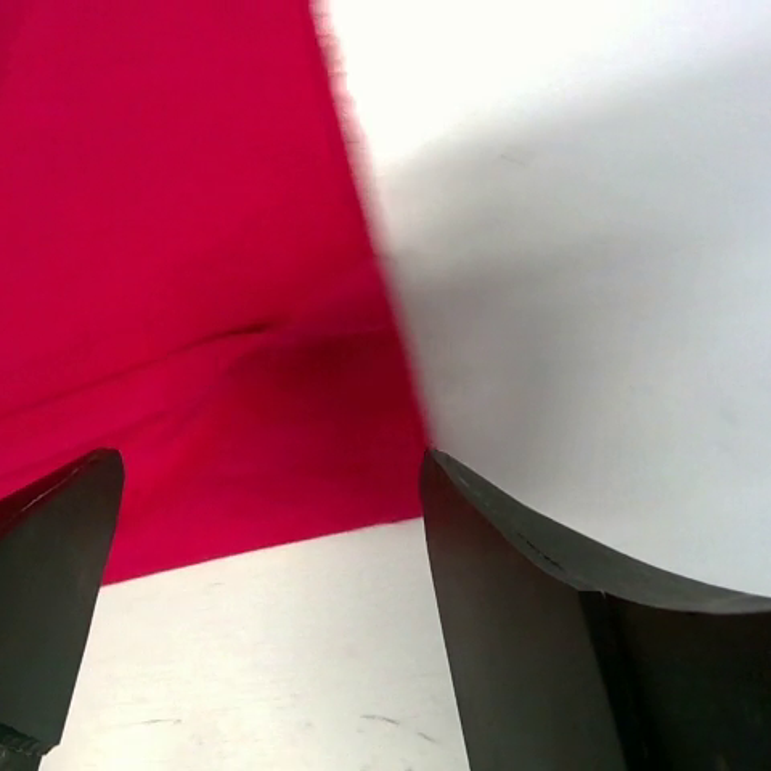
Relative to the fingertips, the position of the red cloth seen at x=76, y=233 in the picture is higher.
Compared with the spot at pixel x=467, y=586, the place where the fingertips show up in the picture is higher.
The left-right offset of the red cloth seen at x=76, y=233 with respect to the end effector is 72 mm left.
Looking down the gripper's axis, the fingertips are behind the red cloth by 103 mm.
